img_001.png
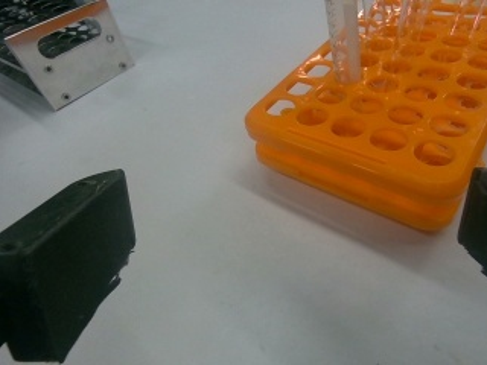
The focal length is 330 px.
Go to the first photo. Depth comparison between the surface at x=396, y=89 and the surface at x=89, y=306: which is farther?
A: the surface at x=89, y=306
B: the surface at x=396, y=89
B: the surface at x=396, y=89
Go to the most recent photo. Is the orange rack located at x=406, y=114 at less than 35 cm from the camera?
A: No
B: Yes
B: Yes
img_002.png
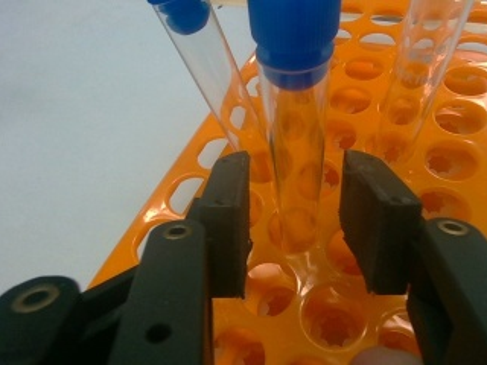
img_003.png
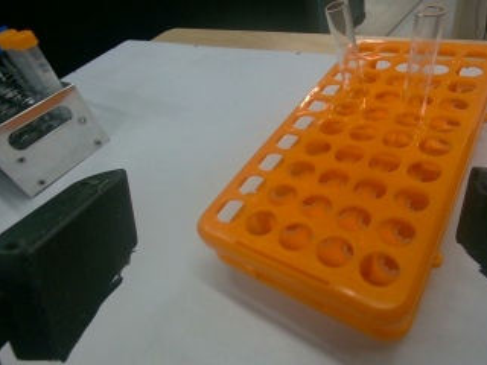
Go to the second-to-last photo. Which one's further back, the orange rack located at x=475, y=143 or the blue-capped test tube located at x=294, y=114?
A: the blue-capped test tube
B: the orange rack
B: the orange rack
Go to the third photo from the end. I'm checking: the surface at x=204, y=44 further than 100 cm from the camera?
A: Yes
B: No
B: No
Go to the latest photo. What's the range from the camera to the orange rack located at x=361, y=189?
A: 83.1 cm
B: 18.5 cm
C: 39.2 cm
B: 18.5 cm
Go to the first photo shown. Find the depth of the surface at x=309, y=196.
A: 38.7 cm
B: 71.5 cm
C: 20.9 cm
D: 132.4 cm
C: 20.9 cm
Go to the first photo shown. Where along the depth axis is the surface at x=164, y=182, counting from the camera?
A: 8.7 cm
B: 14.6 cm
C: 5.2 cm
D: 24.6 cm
D: 24.6 cm
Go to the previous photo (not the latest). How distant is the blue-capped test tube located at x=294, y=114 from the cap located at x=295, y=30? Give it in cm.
1.7 cm
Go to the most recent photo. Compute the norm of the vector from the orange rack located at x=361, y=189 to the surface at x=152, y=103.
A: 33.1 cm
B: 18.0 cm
A: 33.1 cm
